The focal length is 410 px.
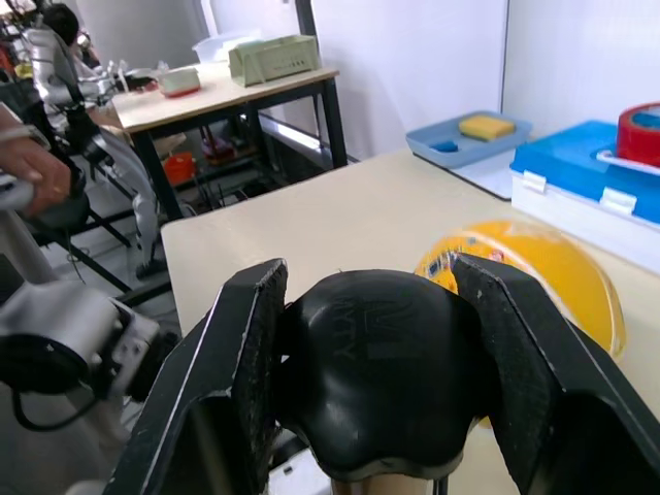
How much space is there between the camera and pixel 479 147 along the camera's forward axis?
78.5 centimetres

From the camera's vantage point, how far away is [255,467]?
0.213 feet

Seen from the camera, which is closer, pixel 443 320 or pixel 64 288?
pixel 443 320

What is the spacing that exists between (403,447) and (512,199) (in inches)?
25.34

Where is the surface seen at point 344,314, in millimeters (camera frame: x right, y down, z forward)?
(3, 14, 79)

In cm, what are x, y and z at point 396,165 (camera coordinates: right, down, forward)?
(14.2, -17.0, 85.6)

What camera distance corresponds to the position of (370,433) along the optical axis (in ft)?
0.213

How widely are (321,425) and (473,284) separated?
43 mm

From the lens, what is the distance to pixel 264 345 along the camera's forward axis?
76 millimetres

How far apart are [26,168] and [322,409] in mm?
582

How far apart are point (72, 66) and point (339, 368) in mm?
1954

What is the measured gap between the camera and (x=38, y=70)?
1507 mm

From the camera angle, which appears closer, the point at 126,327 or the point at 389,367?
the point at 389,367

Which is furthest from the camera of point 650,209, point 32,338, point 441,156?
point 441,156

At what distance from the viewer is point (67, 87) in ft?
5.115

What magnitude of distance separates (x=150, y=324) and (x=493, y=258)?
0.282 meters

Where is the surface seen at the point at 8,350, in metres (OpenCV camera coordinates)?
(-0.225, 0.074, 0.279)

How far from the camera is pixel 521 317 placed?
0.221 ft

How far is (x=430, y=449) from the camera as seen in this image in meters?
0.065

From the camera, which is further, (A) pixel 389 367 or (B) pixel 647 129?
(B) pixel 647 129

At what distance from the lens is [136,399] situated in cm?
32.1

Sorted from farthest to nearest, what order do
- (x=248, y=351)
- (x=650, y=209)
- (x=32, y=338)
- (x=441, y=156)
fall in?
(x=441, y=156) → (x=650, y=209) → (x=32, y=338) → (x=248, y=351)

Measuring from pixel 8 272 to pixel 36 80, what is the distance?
1.636 m
